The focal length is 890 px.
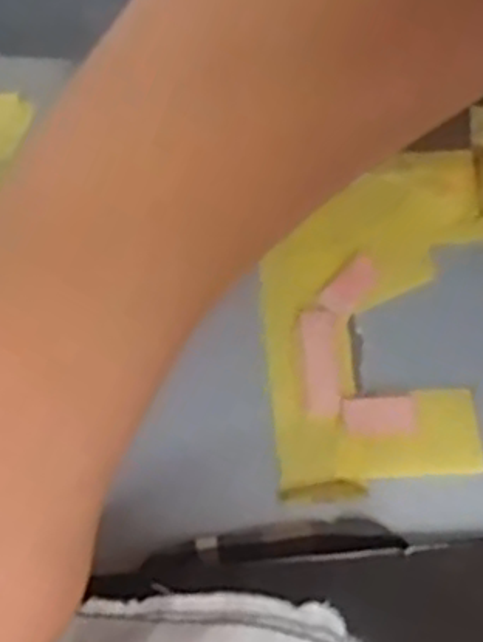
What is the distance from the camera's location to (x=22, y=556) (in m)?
0.172

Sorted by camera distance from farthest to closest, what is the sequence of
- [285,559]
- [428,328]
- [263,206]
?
[428,328] → [285,559] → [263,206]

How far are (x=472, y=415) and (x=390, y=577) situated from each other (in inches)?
2.12

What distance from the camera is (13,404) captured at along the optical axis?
0.561 feet

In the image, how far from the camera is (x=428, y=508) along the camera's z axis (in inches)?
10.16

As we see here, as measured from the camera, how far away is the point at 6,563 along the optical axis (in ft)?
0.560

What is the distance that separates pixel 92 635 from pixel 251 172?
0.365ft

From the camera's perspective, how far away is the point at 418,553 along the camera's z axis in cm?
24.6

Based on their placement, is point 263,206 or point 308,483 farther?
point 308,483

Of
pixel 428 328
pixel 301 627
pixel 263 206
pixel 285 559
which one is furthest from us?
pixel 428 328

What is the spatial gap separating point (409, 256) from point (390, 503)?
0.245 ft

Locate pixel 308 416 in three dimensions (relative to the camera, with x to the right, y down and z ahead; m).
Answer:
(0.019, 0.027, 0.260)

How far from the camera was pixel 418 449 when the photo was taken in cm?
26.1

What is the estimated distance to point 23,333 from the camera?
6.83 inches

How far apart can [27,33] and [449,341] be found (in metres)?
0.170

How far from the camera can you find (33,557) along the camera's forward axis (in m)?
0.174

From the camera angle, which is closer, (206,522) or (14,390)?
(14,390)

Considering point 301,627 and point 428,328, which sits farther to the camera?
point 428,328

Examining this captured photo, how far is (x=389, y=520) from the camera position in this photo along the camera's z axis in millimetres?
256

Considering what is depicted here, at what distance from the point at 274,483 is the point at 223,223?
0.095 meters

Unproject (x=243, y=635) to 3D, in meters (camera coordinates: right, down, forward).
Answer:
(0.000, 0.059, 0.174)

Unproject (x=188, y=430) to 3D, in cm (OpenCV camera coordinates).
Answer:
(-1.5, 3.1, 25.5)

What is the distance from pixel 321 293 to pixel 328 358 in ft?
0.066
